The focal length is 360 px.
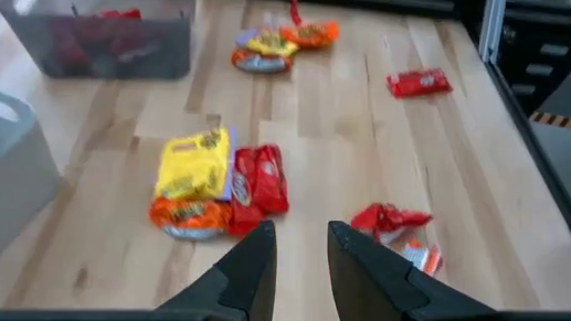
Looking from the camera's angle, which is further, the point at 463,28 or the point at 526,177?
the point at 463,28

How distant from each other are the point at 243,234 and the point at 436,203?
19.7 centimetres

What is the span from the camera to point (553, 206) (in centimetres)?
37.9

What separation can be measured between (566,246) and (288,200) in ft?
0.88

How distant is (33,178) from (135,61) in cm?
18.2

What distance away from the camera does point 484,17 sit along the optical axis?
0.56 metres

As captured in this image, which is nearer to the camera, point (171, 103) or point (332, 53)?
point (171, 103)

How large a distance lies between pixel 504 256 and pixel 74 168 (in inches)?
16.29

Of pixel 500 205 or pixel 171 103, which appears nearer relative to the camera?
pixel 500 205

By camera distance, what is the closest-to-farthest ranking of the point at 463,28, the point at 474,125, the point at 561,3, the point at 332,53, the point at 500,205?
the point at 500,205
the point at 474,125
the point at 332,53
the point at 463,28
the point at 561,3

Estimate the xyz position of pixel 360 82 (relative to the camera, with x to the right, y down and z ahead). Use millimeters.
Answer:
(98, -102, 477)

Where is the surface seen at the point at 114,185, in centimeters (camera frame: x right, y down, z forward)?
(-16.2, 2.4, 33.0)

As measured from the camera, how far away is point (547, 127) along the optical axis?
6.108ft

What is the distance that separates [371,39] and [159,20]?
1.036ft

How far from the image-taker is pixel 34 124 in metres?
0.26

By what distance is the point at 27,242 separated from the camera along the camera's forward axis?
0.28 metres

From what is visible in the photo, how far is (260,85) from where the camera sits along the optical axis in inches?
17.66

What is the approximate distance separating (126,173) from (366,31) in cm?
41.4

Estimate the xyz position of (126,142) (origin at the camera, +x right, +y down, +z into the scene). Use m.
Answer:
(-0.165, -0.018, 0.364)

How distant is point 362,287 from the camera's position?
7.6cm

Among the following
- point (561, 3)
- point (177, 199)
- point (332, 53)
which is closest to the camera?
point (177, 199)

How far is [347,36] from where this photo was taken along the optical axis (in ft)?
1.78

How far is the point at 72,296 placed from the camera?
263 millimetres
